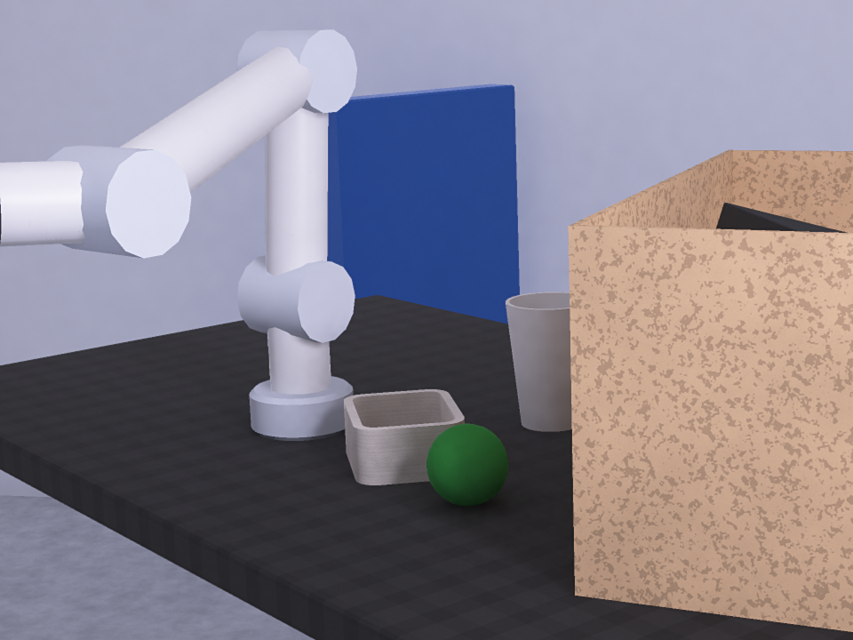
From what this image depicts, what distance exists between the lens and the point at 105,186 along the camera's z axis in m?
0.91

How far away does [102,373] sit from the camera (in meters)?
1.49

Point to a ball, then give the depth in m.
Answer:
[467, 465], 1.048 m

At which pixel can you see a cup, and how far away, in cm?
(542, 358), 122.9 cm

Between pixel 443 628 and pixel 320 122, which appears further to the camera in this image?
pixel 320 122

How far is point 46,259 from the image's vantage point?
379.9 centimetres

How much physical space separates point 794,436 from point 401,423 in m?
0.44

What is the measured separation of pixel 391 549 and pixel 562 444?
0.25 meters

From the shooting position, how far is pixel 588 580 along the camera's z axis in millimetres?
910

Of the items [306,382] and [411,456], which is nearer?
[411,456]

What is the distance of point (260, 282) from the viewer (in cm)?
124.6

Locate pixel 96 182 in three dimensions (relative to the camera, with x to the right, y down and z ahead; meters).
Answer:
(-0.194, -0.081, 0.914)

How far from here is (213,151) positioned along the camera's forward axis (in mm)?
1032

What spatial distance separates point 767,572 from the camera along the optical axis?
0.86m

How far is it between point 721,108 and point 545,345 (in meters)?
2.28

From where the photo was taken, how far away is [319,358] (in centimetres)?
125.6

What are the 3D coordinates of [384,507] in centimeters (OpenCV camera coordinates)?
(-2.9, 13.0, 108.3)

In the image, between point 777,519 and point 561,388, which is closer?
point 777,519

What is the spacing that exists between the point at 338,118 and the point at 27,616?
120.1cm
